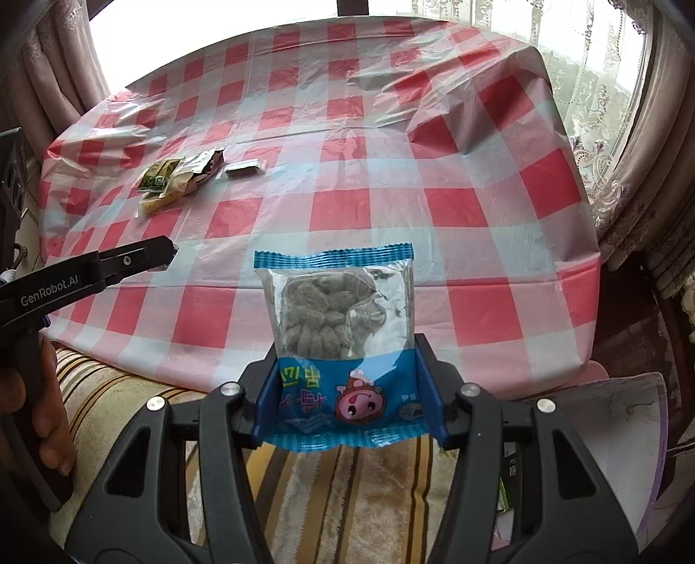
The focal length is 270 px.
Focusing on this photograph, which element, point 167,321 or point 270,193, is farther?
point 270,193

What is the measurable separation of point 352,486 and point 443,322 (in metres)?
0.126

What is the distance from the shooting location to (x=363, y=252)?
5.47 inches

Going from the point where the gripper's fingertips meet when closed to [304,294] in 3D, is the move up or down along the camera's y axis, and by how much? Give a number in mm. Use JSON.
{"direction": "up", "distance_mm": 26}

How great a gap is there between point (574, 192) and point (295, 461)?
30.1 cm

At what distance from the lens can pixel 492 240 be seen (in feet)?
0.722

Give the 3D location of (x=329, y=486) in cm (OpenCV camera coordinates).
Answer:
(-1.1, 10.6, 9.9)

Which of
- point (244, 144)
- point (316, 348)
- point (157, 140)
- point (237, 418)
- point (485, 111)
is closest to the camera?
point (237, 418)

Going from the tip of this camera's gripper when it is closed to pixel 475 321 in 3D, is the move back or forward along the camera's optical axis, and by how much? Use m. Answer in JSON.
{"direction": "forward", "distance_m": 0.051}

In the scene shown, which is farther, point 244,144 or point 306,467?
point 244,144

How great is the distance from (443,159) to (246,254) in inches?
9.51

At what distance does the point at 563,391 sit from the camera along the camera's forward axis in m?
0.164

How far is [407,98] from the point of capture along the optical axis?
323 mm

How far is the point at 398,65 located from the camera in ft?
1.131

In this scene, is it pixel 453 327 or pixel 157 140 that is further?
pixel 157 140

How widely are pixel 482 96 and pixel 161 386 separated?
16.49 inches

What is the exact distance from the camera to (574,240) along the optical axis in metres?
0.184

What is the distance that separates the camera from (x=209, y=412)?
0.211ft

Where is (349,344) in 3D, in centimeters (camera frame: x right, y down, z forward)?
(-0.1, 3.1, 10.9)

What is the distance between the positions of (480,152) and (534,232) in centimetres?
11.2

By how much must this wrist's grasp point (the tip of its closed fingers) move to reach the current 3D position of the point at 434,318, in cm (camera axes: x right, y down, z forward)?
(5.9, -0.2, 5.5)

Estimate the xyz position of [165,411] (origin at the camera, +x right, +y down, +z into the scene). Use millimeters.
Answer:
(-59, 45, 61)

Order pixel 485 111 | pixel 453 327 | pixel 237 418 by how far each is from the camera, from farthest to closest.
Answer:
1. pixel 485 111
2. pixel 453 327
3. pixel 237 418

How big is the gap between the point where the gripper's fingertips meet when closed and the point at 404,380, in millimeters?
35

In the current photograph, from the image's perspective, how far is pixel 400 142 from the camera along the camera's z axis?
314 millimetres

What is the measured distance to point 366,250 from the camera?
0.459ft

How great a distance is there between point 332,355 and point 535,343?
161 millimetres
